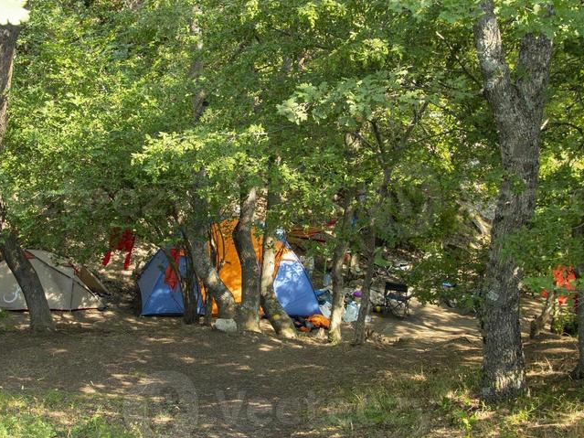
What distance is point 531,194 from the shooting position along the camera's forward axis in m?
8.37

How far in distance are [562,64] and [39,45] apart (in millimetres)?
8217

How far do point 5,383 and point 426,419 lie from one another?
5.45 metres

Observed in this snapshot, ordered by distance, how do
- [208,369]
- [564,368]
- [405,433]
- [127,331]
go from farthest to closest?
1. [127,331]
2. [208,369]
3. [564,368]
4. [405,433]

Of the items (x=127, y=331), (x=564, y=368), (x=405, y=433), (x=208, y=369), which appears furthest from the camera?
(x=127, y=331)

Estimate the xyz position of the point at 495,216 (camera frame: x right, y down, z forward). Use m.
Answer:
(1.94, -0.02, 8.57)

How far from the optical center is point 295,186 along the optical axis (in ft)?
36.1

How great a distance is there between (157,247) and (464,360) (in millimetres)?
6354

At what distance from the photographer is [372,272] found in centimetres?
1309

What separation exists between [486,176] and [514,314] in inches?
60.0

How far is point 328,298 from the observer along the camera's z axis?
1993 centimetres

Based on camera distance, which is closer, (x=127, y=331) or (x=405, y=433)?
(x=405, y=433)

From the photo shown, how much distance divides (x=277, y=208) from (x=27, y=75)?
4.76 m

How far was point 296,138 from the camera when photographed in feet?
33.3

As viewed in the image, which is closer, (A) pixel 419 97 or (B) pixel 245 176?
(A) pixel 419 97

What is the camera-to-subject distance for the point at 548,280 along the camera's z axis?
658 cm

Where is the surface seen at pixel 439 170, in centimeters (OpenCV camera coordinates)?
(163, -54, 993)

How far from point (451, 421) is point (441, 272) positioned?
2483 millimetres

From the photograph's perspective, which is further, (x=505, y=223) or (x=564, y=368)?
(x=564, y=368)

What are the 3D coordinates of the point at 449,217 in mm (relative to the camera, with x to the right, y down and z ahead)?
(2368, -25, 13517)

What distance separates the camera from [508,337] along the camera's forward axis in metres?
8.53

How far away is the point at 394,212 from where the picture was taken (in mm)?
11673

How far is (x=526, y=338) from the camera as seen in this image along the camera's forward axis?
14372 millimetres
